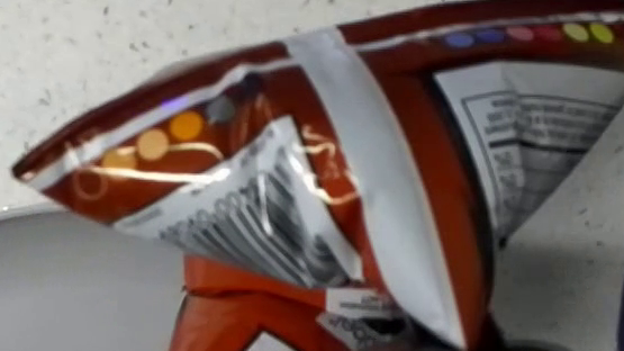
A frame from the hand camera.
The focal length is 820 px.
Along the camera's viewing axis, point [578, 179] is 0.276 m out.
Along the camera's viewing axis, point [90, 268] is 0.283 m out.
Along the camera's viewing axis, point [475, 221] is 0.139 m out.
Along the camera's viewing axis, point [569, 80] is 0.152 m out.
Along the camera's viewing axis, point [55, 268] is 0.283 m out.
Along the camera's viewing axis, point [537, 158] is 0.148 m out.
